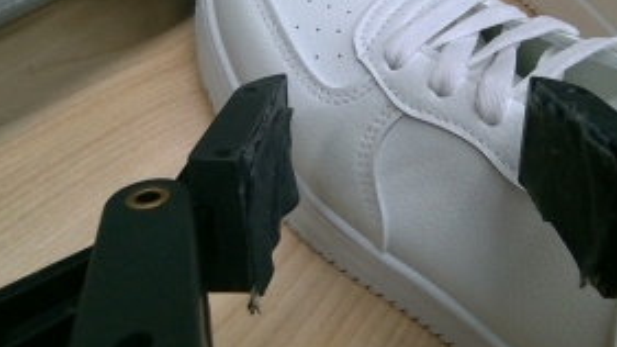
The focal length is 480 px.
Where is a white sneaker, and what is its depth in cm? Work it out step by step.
Pixel: (330, 9)
Endpoints: (409, 313), (531, 21)
Apparent size = √((531 - 409)² + (313 - 21)²) = 316 px
Physical size ≈ 10.4 cm
Depth = focal length · physical size / apparent size = 480 · 10.4 / 316 = 15.8 cm
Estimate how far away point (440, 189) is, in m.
0.13
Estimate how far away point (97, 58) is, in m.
0.19
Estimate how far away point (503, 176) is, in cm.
11.6
